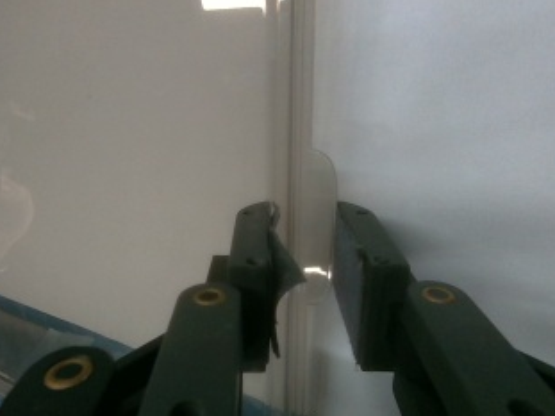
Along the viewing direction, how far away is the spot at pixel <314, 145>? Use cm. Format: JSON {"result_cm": 11.2}
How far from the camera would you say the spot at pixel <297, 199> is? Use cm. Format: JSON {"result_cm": 11.8}
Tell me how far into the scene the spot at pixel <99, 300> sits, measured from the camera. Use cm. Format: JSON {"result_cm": 18.9}
